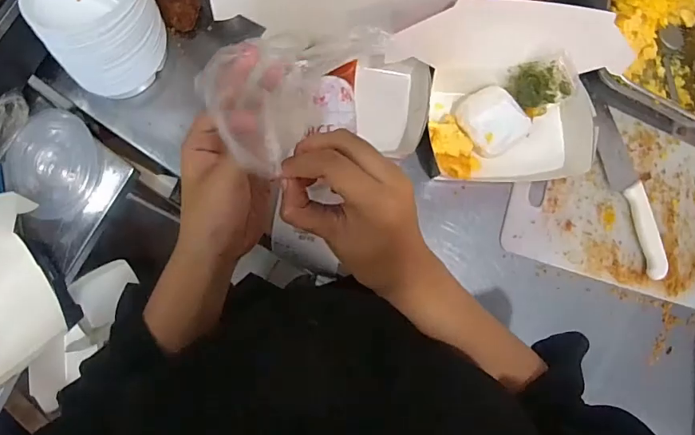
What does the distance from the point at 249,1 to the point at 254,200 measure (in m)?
0.250

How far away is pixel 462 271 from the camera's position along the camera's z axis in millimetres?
556

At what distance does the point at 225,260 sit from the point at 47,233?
324mm

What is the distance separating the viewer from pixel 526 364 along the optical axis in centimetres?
35.0

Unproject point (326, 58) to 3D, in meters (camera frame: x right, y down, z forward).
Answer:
(-0.014, -0.109, 0.327)

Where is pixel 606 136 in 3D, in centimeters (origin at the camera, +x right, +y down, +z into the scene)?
(34.5, -9.7, 58.1)

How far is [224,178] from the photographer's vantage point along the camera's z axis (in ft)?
0.976

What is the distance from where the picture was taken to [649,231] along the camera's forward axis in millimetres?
552

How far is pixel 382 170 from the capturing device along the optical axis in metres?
0.288

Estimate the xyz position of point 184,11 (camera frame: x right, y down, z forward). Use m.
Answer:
(-0.203, -0.252, 0.545)

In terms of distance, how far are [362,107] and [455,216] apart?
0.554 ft

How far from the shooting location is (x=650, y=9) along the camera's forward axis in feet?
1.700

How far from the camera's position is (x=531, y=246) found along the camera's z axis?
561mm

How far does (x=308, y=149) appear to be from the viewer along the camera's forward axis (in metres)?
0.295

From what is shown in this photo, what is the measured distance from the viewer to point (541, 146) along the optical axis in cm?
56.8
